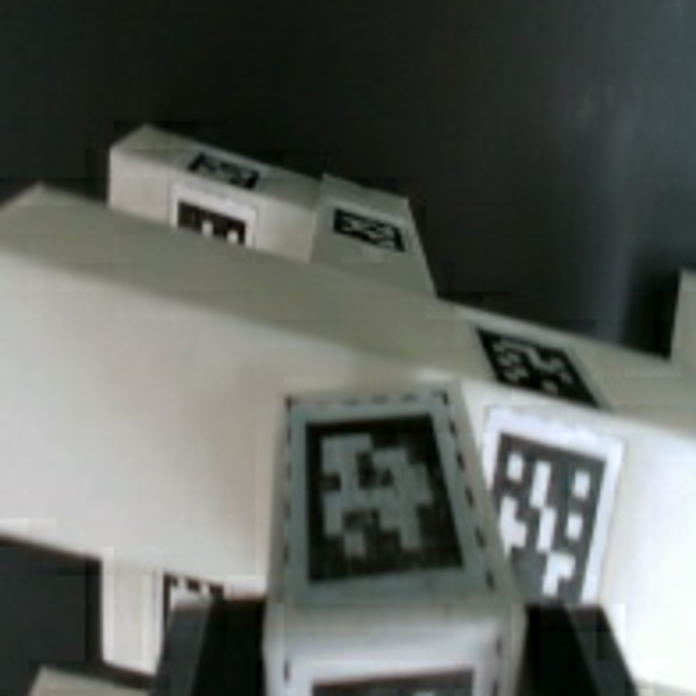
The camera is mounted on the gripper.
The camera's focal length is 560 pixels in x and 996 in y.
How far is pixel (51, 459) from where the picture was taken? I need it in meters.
0.102 m
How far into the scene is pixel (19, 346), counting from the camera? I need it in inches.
3.9 in
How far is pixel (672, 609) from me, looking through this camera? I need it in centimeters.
10.4 cm
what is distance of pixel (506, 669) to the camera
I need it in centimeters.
6.5 cm
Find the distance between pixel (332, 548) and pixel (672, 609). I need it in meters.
0.072 m
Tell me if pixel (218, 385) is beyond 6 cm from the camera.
yes
